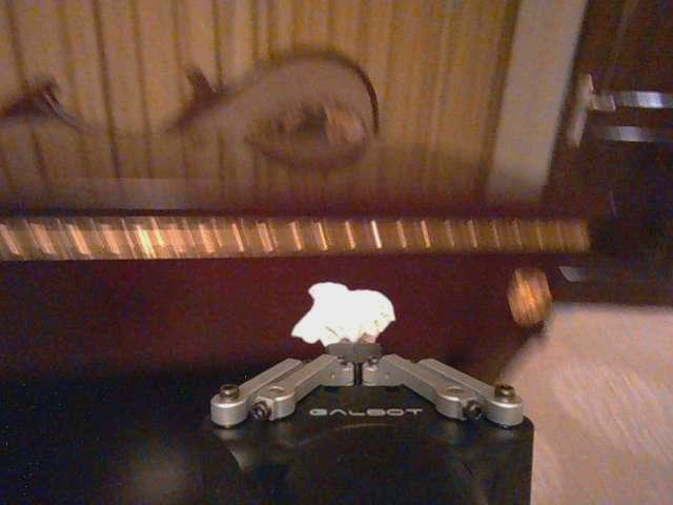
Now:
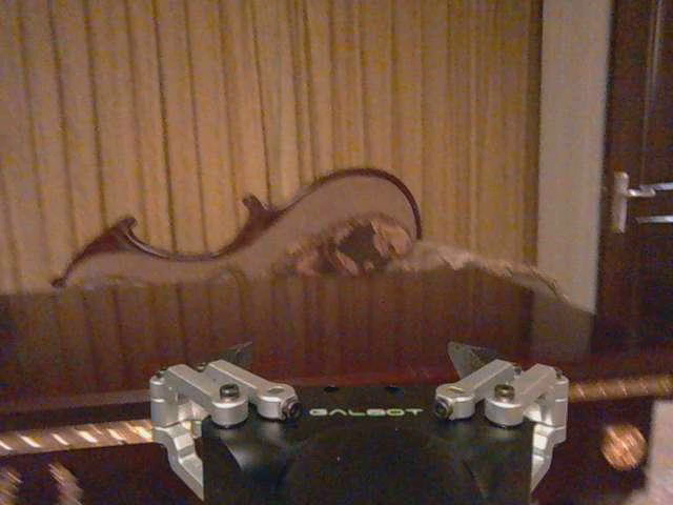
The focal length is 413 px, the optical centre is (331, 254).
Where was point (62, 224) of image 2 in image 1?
out of view
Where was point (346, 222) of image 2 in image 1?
[298, 107]
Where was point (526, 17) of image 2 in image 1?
out of view
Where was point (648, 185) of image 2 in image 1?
[610, 93]
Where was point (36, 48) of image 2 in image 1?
out of view
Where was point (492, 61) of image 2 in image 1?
out of view
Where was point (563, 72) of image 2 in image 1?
out of view
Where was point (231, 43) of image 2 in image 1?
out of view
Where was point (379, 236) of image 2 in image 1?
[332, 126]
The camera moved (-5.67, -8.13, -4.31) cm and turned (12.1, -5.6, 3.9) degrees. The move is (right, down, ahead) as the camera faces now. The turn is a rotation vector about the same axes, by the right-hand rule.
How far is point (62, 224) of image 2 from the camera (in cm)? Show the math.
In image 1: out of view, so can't triangulate
Depth ≈ 231.4 cm
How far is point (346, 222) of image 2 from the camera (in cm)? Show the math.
In image 1: (298, 107)
Lens distortion: small
With the camera's turn undone = (298, 107) rotated by (-12.1, 5.6, -3.9) degrees = (333, 201)
Shift in y = 201 − 222 = -21 px
Pixels from centre = 201 − 254 = -53 px
Depth = (focal length × move down − pixels from centre × move ahead) / shift = (413 × (-8.13) − (-53) × (-4.31)) / (-21) = (-3357.69 − 228.43) / (-21) = -3586.12 / (-21) = 170.8 cm
